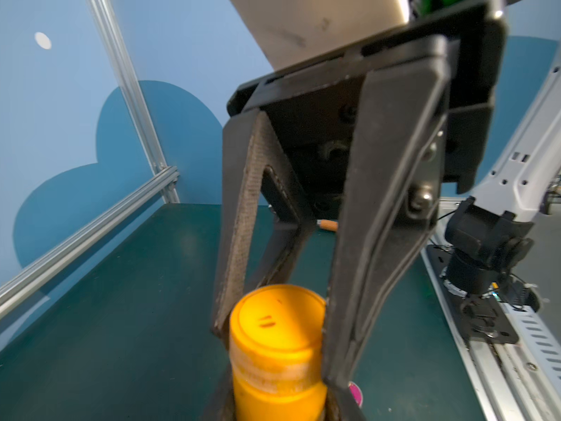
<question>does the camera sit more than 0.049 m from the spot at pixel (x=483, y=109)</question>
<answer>yes</answer>
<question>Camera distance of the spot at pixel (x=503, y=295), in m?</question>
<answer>0.372 m</answer>
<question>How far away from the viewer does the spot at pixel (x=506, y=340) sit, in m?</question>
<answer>0.322 m</answer>
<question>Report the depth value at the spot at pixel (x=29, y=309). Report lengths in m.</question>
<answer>0.403 m</answer>
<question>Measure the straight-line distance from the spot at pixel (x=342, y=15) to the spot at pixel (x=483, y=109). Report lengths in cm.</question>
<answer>5.2 cm</answer>
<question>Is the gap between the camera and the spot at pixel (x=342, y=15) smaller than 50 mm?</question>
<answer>no</answer>
